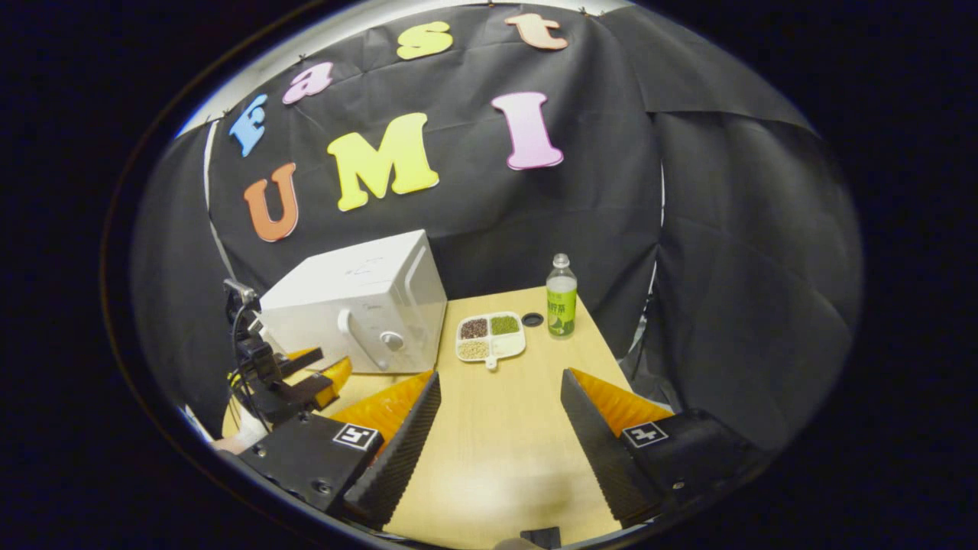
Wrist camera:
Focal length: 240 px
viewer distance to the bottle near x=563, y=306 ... 470 millimetres
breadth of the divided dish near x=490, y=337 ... 165 millimetres
